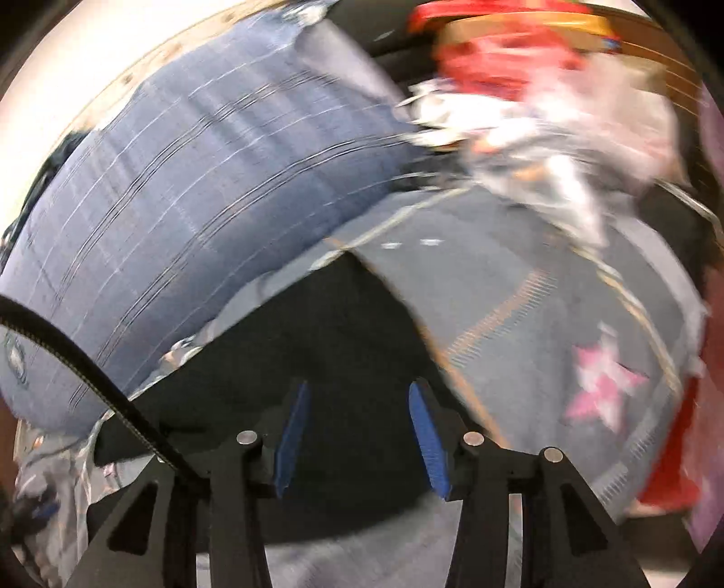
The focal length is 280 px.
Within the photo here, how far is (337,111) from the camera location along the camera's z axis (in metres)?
0.38

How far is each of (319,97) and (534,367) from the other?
48.0 centimetres

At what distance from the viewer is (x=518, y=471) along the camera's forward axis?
6.4cm

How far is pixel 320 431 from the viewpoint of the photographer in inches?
6.90

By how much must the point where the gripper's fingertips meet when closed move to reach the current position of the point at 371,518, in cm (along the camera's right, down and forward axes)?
(0.9, 10.7, 2.5)

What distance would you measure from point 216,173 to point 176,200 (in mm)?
79

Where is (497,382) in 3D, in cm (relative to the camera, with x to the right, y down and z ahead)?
(10.7, 5.3, 18.8)

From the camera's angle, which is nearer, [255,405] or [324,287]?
[255,405]

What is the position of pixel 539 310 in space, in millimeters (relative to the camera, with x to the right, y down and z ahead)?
(155, -2, 200)

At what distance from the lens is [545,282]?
0.688ft

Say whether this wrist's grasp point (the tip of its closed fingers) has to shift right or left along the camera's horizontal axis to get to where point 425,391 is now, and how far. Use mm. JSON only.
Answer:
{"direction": "right", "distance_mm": 28}

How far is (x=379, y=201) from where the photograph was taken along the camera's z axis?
1.435 feet

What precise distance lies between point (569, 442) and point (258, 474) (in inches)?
7.77

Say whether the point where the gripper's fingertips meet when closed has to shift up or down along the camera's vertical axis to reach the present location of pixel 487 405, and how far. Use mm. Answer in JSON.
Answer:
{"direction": "down", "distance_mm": 33}

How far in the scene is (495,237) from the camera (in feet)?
0.89

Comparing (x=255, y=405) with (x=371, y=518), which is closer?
(x=371, y=518)

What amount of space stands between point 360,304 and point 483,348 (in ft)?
0.37

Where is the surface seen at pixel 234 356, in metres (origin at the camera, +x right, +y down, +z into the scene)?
(-0.122, 0.044, 0.255)

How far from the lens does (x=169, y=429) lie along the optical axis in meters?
0.23

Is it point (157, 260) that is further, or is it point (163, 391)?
point (157, 260)

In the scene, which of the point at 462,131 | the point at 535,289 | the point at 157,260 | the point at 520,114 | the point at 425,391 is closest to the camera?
the point at 425,391

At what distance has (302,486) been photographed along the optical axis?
6.23 inches

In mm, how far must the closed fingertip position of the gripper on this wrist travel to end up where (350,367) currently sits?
80

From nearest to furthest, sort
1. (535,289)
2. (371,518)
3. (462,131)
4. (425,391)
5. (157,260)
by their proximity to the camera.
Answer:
(425,391)
(371,518)
(535,289)
(462,131)
(157,260)

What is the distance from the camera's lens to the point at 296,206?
41.9 cm

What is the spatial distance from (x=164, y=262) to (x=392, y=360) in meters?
0.40

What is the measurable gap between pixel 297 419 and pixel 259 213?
382 mm
